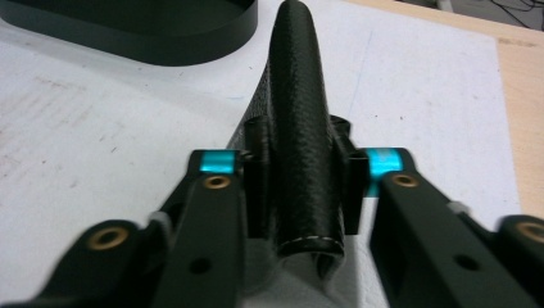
At which pixel can you see the wallet, and how far away, in cm? Answer: column 298, row 116, 10.4 cm
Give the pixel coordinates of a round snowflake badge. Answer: I can't spot any round snowflake badge.
How far is the surface at column 501, row 249 from where the picture was taken? Tell me briefly. Answer: 6.3 cm from the camera.
The surface at column 534, row 153 — depth? Tell me briefly. Answer: Roughly 21.3 cm from the viewpoint.
